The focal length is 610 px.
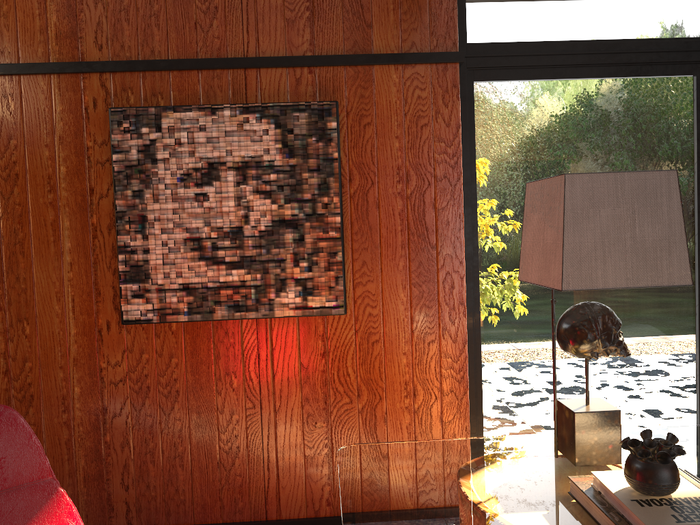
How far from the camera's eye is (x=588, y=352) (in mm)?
1531

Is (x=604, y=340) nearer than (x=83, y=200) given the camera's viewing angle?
Yes

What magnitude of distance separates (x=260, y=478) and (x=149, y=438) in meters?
0.49

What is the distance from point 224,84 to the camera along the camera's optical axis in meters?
2.48

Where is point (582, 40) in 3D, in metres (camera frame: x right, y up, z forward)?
(1.00, 0.95, 2.60)

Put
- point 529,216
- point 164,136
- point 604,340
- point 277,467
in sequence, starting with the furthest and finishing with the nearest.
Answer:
point 277,467 > point 164,136 > point 529,216 > point 604,340

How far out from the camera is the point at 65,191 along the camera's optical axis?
2.47 m

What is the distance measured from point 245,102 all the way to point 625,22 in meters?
1.67

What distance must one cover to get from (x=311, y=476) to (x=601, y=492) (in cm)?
152

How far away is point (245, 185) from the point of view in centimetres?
243

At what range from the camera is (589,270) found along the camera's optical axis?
1.42 metres

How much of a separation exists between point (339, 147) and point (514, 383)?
4.21 feet

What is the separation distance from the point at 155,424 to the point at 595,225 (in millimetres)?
1935

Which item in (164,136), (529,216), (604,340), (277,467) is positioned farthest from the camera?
(277,467)

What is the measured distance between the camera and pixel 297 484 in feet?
8.44

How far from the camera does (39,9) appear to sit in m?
2.43

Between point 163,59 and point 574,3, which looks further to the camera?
point 574,3

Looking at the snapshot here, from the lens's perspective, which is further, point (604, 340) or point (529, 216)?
point (529, 216)

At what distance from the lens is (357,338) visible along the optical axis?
2554mm

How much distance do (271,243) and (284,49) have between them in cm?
79

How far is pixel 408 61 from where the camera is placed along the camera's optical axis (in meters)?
2.49

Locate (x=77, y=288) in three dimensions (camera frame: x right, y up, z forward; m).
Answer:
(-1.12, -0.11, 2.49)

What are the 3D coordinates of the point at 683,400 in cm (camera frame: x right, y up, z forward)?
(149, -62, 272)
